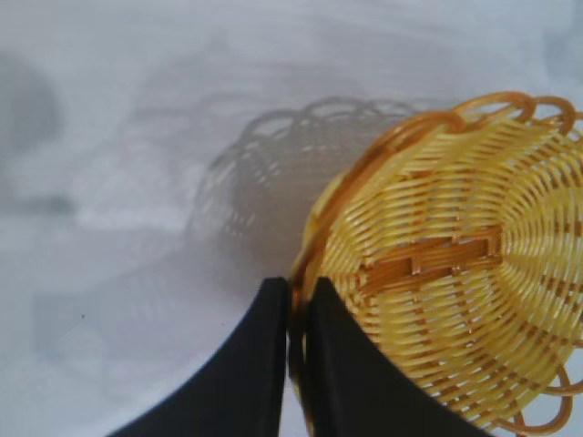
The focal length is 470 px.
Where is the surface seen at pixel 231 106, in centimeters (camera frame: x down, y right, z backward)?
(-3.2, -2.1, -15.1)

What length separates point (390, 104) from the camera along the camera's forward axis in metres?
0.184

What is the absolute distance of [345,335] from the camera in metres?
0.091

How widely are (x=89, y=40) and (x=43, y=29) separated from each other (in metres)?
0.011

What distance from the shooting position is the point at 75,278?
13.2cm

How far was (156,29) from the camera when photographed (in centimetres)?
13.9

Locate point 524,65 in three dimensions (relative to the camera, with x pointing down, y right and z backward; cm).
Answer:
(-6.6, 10.6, -22.1)

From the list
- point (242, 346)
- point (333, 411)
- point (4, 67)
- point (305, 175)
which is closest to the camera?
point (333, 411)

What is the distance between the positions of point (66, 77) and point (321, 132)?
0.083 m

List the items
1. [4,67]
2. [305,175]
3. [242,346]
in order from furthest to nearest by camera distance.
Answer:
[305,175] > [4,67] > [242,346]

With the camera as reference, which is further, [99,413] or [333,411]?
[99,413]

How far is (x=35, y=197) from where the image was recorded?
12.6 centimetres

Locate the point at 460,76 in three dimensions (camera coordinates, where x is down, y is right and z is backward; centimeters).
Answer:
(-5.5, 6.9, -20.1)

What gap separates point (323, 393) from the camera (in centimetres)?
7.4

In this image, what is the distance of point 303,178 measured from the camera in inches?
6.65

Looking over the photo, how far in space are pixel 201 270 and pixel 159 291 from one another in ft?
0.047

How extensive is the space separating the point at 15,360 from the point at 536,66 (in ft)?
0.783

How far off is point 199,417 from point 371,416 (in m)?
0.023

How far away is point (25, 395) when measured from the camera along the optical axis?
126 mm

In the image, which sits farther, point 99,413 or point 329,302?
point 99,413

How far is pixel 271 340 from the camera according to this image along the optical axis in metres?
0.089

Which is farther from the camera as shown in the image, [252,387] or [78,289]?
[78,289]

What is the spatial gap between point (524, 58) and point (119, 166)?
0.615ft
